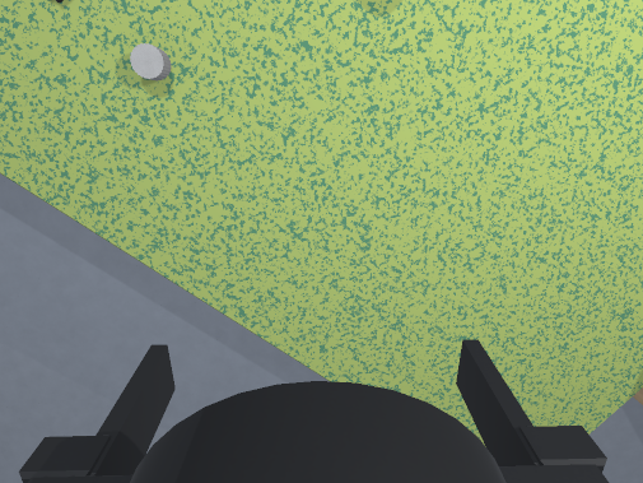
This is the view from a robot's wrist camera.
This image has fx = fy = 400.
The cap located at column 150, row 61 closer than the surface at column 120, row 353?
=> Yes.
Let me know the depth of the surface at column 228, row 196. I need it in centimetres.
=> 41.3
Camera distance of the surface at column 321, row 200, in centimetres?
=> 42.0
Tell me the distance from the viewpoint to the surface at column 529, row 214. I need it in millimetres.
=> 440
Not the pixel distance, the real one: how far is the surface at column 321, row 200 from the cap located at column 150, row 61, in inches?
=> 7.9
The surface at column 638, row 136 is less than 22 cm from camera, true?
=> No.
